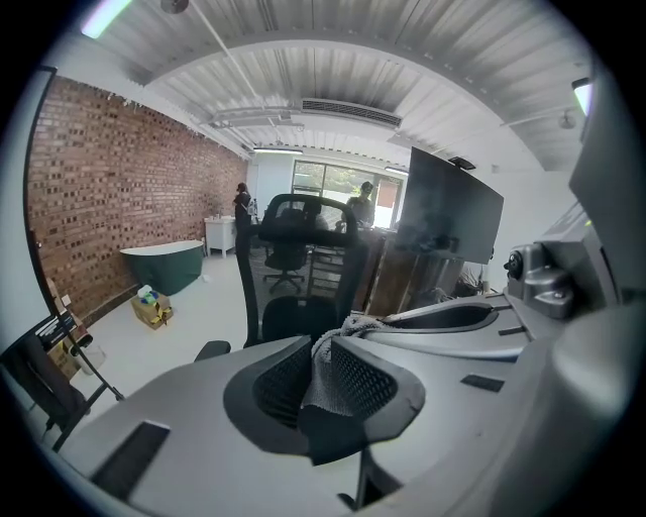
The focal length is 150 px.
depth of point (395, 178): 4.04 meters
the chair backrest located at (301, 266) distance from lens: 0.56 meters
